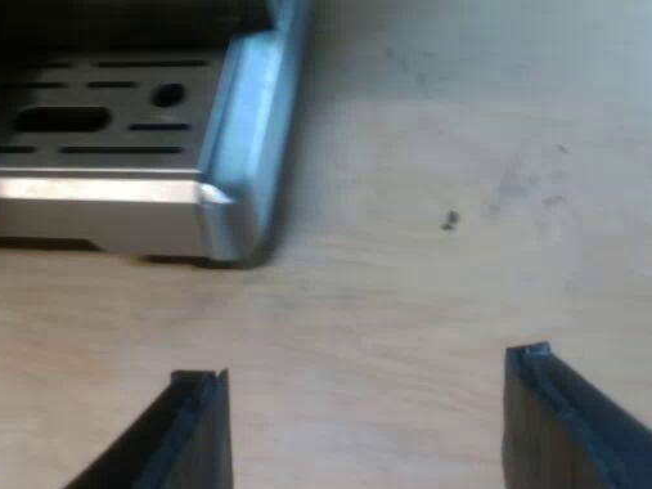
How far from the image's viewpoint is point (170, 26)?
1.501 feet

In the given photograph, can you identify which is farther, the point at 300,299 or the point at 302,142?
the point at 302,142

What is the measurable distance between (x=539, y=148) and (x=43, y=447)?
11.84 inches

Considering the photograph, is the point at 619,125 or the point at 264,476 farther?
the point at 619,125

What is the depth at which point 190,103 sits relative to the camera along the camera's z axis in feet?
1.372

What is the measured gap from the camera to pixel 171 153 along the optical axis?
0.398m

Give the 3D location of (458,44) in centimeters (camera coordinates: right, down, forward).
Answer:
(8.5, -12.8, 50.1)

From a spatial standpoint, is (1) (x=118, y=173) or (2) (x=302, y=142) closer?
(1) (x=118, y=173)

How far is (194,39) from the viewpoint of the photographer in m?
0.450

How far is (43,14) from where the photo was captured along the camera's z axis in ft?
1.532

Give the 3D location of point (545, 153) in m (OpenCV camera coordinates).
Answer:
(0.123, -0.051, 0.438)

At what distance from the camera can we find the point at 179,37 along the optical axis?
452mm

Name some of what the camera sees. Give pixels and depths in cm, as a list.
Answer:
- drip tray [117,193]: 39.1 cm

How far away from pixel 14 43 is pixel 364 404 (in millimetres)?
299

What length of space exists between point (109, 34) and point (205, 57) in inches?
2.58

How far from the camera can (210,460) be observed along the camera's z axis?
110 mm

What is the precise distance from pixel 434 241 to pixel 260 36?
6.08 inches

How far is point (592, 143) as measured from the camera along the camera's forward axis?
0.436m
